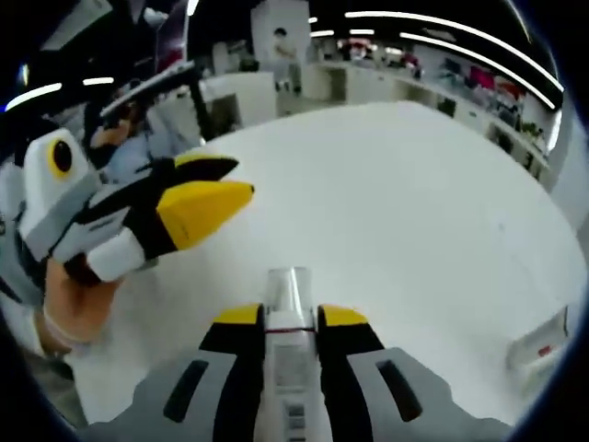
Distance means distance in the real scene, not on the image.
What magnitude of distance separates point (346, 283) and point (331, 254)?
30 mm

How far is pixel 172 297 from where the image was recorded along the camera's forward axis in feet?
0.469

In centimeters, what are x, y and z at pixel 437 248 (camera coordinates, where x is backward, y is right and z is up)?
(-15.6, 14.6, -2.9)

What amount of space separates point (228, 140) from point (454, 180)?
418 mm

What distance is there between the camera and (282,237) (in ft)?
0.600

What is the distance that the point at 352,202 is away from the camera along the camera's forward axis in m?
0.208

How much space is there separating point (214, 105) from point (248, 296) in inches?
73.75

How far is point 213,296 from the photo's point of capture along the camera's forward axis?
145 mm

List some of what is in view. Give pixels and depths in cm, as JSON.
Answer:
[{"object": "bottle", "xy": [287, 344], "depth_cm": 8.5}, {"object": "big white desk", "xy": [414, 203], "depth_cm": 20.1}]

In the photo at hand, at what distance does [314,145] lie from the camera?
0.303 metres

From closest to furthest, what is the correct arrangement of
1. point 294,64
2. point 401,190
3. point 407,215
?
1. point 407,215
2. point 401,190
3. point 294,64

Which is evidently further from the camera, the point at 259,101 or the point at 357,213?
the point at 259,101

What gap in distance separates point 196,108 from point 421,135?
0.733 m

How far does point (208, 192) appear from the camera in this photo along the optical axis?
0.081 m

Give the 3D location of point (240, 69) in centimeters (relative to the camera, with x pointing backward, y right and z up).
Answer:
(-336.9, -118.9, 342.8)

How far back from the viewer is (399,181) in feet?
0.749

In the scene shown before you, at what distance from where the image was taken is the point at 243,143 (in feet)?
1.103

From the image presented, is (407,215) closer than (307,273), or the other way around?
(307,273)
